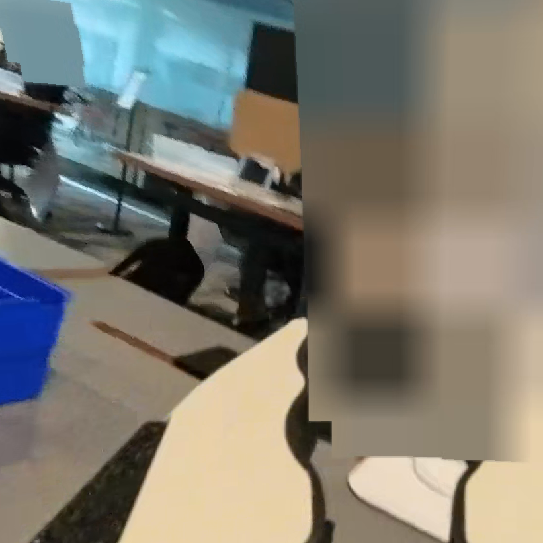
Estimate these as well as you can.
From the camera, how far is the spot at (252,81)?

221.6 centimetres.

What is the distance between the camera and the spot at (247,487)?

7.8 centimetres.

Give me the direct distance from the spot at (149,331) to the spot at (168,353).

7.0 centimetres.

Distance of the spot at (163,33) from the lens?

531.2 centimetres.

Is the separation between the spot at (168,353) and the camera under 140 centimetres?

Yes.

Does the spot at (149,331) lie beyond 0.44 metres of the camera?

Yes.

